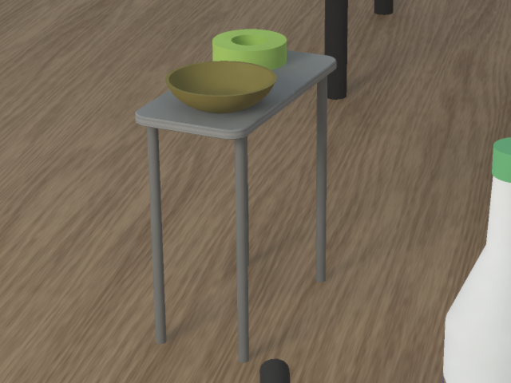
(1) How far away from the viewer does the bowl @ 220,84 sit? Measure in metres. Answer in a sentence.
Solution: The bowl @ 220,84 sits about 1.21 m away.
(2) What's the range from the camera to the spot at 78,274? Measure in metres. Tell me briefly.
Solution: Depth: 1.39 m.
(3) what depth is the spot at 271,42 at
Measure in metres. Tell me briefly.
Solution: About 1.28 m.
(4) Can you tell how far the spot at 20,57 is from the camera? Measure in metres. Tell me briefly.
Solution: Close to 2.00 m.
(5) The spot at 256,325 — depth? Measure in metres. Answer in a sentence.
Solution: That's 1.29 m.
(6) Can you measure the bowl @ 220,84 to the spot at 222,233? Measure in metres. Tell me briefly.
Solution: Approximately 0.29 m.
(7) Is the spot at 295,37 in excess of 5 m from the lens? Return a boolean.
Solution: False
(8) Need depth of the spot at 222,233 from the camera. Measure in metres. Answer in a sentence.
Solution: It's about 1.47 m away.
